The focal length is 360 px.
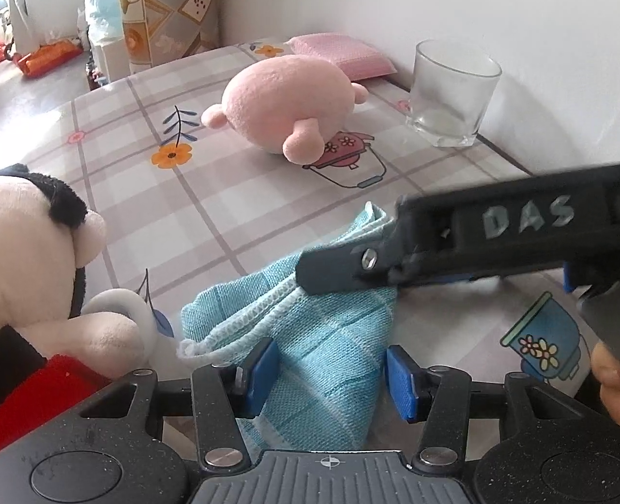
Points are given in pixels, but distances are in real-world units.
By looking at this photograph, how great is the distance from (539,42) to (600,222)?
27.2 centimetres

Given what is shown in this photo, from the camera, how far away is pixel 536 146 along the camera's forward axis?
27.6 centimetres

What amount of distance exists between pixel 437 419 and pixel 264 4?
25.10 inches

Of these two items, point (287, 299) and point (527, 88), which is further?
point (527, 88)

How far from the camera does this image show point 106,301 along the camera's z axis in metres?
0.17

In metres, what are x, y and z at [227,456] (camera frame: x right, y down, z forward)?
(-0.016, 0.038, 0.060)

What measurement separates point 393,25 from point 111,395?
418 mm

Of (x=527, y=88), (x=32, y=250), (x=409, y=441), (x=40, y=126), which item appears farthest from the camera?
(x=40, y=126)

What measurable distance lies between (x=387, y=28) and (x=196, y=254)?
331mm

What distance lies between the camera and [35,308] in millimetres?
107

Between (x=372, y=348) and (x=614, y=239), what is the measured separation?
102 millimetres

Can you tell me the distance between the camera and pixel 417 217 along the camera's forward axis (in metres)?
0.08

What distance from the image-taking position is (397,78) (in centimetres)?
37.5

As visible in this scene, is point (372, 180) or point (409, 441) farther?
point (372, 180)

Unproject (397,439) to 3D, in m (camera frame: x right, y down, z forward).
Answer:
(0.037, 0.081, 0.139)

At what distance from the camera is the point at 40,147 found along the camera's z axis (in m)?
0.28

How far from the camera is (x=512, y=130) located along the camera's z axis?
0.29 metres

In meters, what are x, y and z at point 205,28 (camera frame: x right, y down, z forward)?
(-0.210, -0.440, 0.601)

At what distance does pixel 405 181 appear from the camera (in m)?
0.26

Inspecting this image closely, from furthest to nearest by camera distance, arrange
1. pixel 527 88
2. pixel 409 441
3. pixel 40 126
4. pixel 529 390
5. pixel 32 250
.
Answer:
pixel 40 126
pixel 527 88
pixel 409 441
pixel 32 250
pixel 529 390

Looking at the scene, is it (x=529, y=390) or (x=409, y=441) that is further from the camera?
(x=409, y=441)

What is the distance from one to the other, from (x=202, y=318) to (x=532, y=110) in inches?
12.22

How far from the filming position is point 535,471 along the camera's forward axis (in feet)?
0.15
